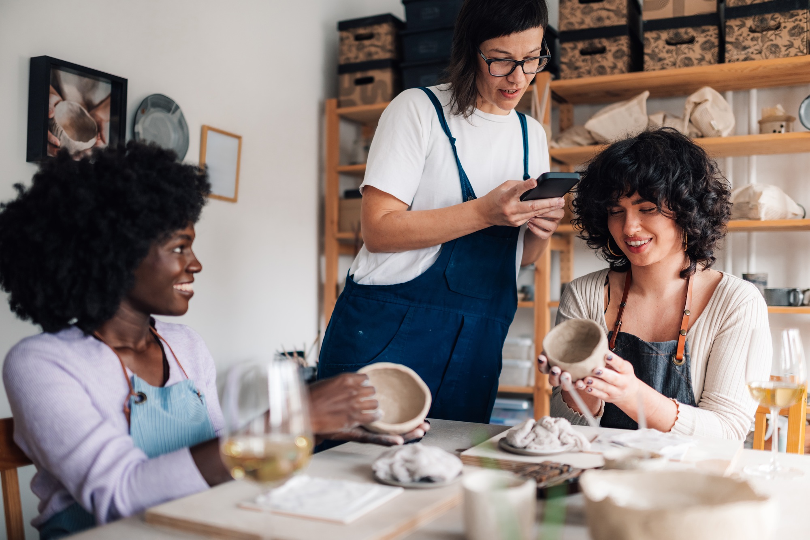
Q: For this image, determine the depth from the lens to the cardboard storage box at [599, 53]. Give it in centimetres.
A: approximately 345.7 cm
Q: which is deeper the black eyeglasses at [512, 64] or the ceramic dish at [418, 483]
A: the black eyeglasses
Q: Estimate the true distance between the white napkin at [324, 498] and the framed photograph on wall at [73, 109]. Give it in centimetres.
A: approximately 168.5 cm
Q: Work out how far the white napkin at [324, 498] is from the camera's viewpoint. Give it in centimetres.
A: approximately 142.6 cm
